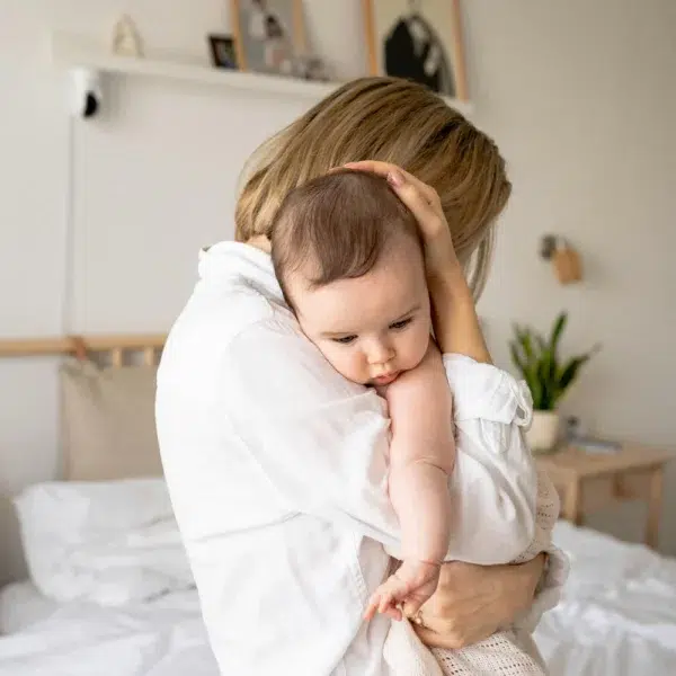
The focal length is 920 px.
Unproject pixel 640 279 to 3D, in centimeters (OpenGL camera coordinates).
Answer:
(119, 23, -361)

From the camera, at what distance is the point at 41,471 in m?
2.42

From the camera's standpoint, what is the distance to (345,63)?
9.43 feet

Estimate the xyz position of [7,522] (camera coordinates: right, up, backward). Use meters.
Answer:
(-0.86, -0.48, -2.38)

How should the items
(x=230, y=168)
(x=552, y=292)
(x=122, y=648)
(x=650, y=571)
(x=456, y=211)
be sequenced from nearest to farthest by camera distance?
(x=456, y=211), (x=122, y=648), (x=650, y=571), (x=230, y=168), (x=552, y=292)

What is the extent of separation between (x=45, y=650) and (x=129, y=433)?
761 millimetres

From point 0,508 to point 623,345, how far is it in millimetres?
2352

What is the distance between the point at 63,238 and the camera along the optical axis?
2408mm

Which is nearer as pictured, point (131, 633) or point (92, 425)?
point (131, 633)

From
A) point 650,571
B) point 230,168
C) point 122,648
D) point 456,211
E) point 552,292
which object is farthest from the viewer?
point 552,292

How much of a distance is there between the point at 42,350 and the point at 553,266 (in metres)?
1.88

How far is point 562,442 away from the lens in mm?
3215

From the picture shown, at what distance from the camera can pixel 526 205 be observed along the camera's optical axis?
3.29 metres

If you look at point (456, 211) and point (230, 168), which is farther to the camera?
point (230, 168)

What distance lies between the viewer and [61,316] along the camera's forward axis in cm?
242

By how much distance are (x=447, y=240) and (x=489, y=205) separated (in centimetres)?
14

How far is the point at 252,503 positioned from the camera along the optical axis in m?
0.89

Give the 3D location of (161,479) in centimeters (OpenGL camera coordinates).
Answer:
(-44, -35, -228)

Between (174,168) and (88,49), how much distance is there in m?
0.38

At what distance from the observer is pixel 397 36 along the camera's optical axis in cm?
295

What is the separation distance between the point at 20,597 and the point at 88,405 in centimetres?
51

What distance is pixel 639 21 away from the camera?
3.54 metres

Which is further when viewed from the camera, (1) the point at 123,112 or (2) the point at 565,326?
(2) the point at 565,326
